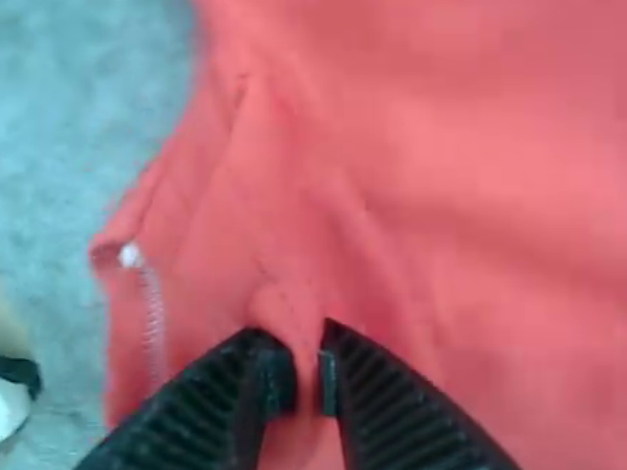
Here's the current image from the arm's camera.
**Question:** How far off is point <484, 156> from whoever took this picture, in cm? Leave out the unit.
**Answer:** 13.6

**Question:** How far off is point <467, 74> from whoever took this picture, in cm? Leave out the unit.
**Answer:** 13.1

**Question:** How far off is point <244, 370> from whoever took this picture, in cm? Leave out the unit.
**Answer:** 11.5

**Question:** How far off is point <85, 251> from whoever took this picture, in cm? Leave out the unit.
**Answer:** 17.8

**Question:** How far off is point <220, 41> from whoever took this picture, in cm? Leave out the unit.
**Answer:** 13.7

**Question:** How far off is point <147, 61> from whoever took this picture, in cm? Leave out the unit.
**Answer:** 14.8

